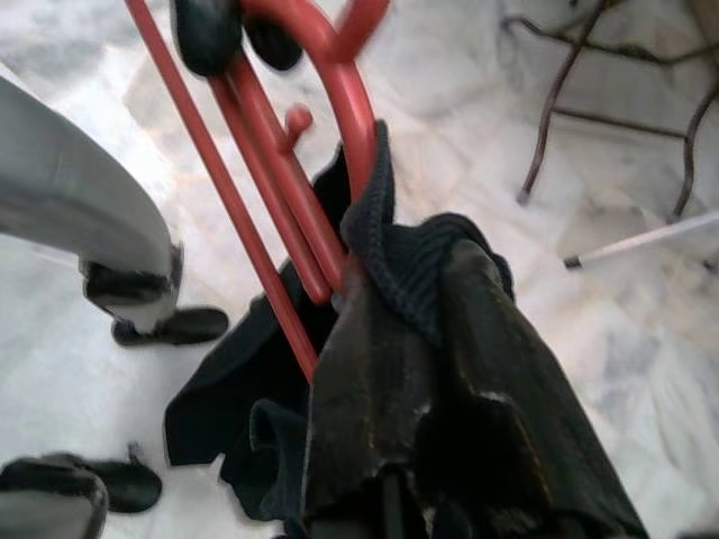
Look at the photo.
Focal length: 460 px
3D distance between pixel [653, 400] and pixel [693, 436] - 0.10m
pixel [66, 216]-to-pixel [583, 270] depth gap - 0.66m
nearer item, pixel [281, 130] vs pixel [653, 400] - pixel [281, 130]
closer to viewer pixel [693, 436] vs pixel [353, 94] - pixel [353, 94]
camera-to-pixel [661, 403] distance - 0.90m
